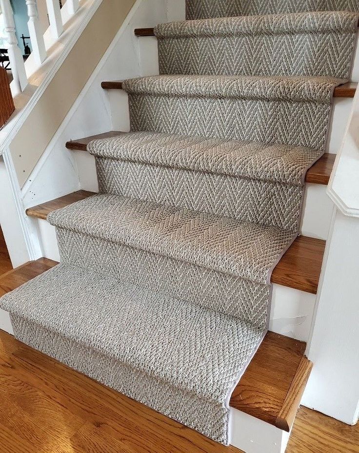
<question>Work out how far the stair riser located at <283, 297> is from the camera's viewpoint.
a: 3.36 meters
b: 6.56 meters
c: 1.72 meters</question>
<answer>c</answer>
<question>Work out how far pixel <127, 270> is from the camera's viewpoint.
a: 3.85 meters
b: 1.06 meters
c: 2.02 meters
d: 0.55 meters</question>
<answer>c</answer>
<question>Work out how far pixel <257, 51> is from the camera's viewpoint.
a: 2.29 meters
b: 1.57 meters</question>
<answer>a</answer>
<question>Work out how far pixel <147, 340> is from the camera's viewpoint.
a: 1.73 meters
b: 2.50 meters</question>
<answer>a</answer>
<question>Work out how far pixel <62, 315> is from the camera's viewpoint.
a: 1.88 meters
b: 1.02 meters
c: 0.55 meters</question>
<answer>a</answer>
